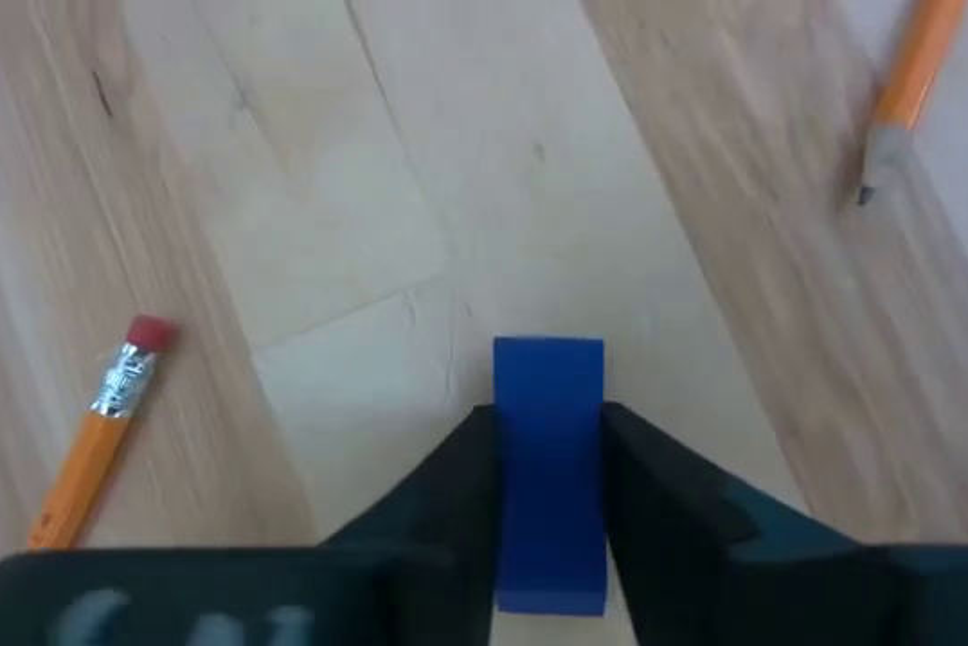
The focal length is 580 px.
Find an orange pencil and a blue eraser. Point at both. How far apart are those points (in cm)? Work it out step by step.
Orange pencil: pixel (74, 493), depth ≈ 9.1 cm
Blue eraser: pixel (549, 367), depth ≈ 8.7 cm
Difference across the image ≈ 7.8 cm
Depth difference = 9.1 - 8.7 = 0.4 cm
Distance = √(difference across the image² + depth difference²) = √(7.8² + 0.4²) = 7.8 cm
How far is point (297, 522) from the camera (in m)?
0.089
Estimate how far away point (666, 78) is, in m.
0.086
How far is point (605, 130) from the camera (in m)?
0.086
